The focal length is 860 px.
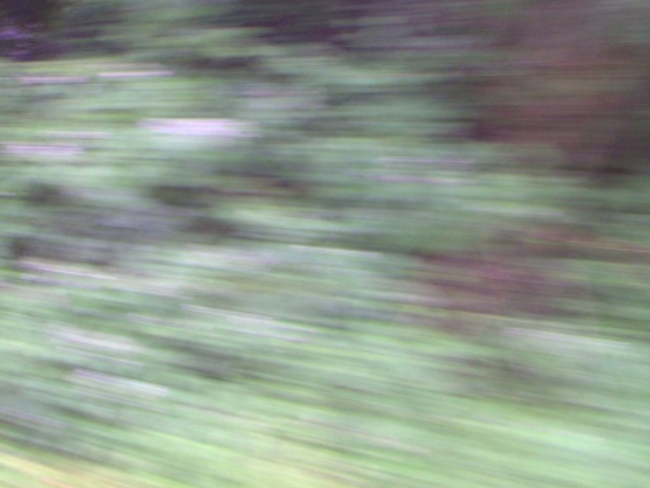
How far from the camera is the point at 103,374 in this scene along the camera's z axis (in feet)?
12.9

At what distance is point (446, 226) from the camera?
16.4 ft

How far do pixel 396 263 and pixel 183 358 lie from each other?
56.9 inches

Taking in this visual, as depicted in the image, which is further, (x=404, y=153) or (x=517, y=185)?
(x=404, y=153)

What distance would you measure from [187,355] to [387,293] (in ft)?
4.51

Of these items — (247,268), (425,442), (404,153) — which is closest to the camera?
(425,442)

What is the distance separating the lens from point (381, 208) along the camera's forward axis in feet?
16.9

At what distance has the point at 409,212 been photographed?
4.92 m

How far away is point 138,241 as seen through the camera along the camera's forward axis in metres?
4.78

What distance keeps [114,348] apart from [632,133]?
360 cm

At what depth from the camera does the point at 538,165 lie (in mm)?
5825

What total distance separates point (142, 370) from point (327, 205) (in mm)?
2198

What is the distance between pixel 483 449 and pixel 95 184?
7.84 ft

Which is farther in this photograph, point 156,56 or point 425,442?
point 156,56

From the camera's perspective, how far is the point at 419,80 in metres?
5.31

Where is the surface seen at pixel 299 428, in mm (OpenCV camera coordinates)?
(-164, 1072, 5188)

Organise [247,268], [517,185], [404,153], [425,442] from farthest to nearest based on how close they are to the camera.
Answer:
[404,153]
[517,185]
[247,268]
[425,442]

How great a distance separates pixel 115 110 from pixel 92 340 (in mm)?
1580

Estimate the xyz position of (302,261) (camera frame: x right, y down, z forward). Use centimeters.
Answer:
(-13, 10, 475)

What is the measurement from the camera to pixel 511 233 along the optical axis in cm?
490

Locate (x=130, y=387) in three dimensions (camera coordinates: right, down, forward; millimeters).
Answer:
(-939, 667, 4053)

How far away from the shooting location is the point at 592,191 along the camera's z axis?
580 cm

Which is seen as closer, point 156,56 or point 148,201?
point 148,201
